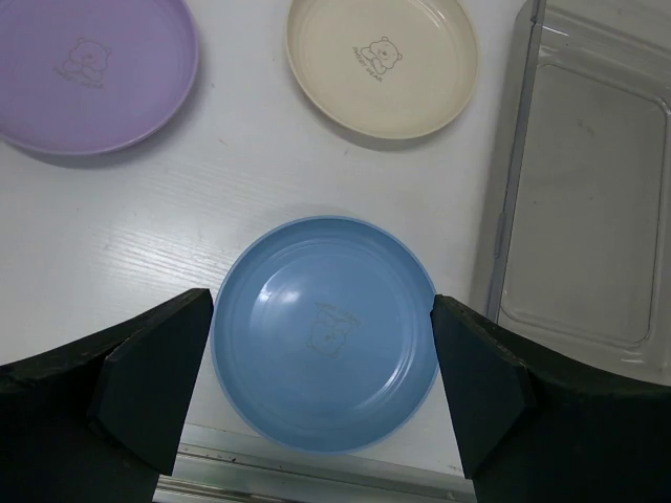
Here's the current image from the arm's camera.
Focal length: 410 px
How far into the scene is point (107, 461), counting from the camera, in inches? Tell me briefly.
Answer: Somewhere near 3.3 inches.
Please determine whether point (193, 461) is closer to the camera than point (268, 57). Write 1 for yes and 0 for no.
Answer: 1
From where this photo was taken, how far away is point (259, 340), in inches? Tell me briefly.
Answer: About 13.8 inches from the camera.
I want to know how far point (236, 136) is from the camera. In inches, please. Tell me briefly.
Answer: Approximately 14.9 inches.
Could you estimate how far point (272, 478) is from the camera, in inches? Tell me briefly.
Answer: Approximately 13.7 inches.
